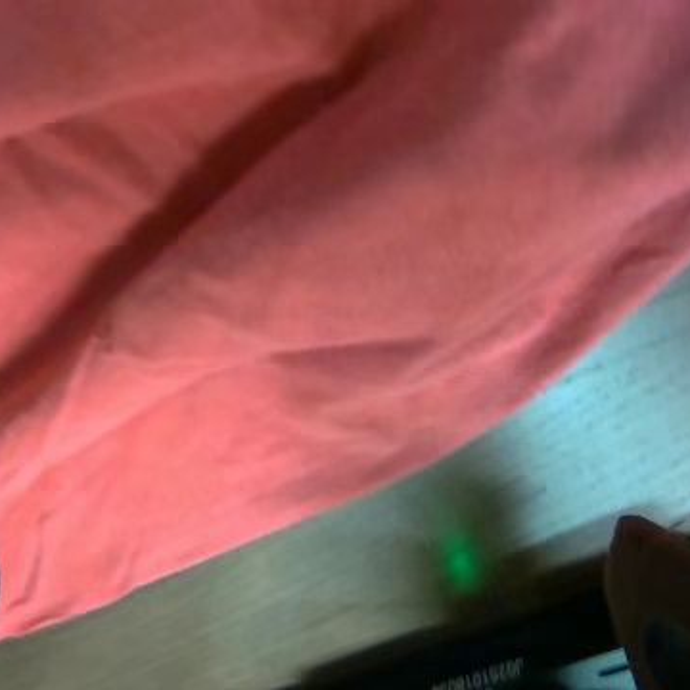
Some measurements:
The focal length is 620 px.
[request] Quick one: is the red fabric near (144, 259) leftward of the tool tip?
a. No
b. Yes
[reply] b. Yes
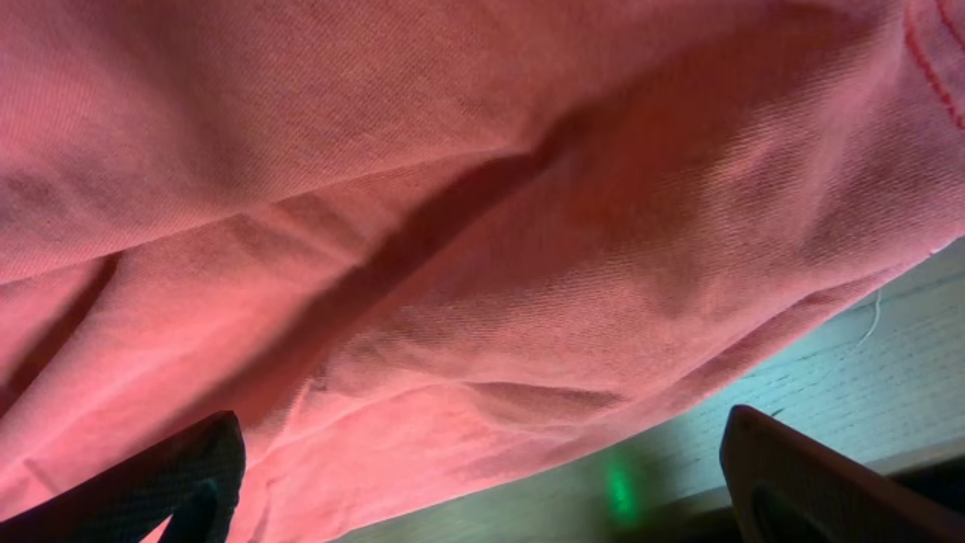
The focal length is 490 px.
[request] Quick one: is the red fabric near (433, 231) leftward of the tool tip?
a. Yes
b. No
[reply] a. Yes
